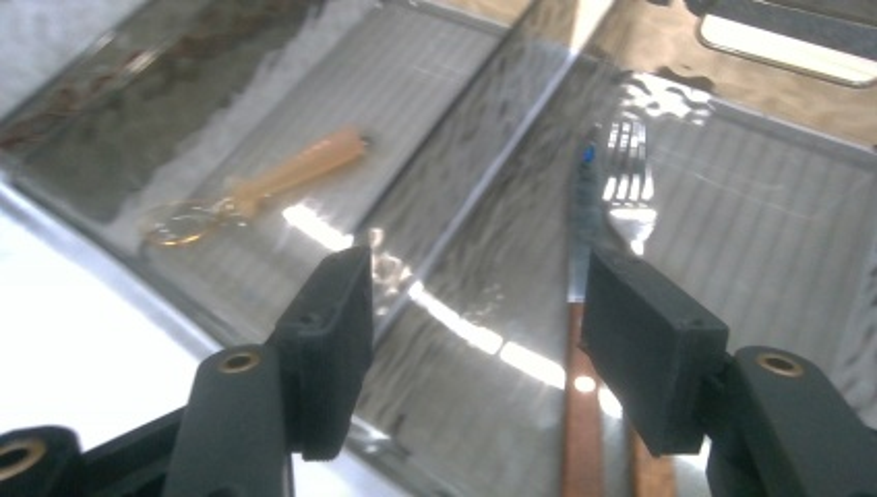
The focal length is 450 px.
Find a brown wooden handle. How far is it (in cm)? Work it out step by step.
Position in the image: (340, 150)
Edges: (235, 205), (360, 137)
Apparent size = √((360 − 235)² + (205 − 137)²) = 142 px
Real size ≈ 8.1 cm
Depth = focal length × real size ÷ apparent size = 450 × 8.1 ÷ 142 = 25.7 cm
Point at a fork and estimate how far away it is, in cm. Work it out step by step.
Position in the image: (629, 191)
Edges: (604, 191), (653, 185)
Apparent size = √((653 − 604)² + (191 − 185)²) = 49 px
Real size ≈ 2.7 cm
Depth = focal length × real size ÷ apparent size = 450 × 2.7 ÷ 49 = 24.8 cm
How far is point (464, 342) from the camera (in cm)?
21.2
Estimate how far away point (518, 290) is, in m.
0.221
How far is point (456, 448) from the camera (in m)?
0.193
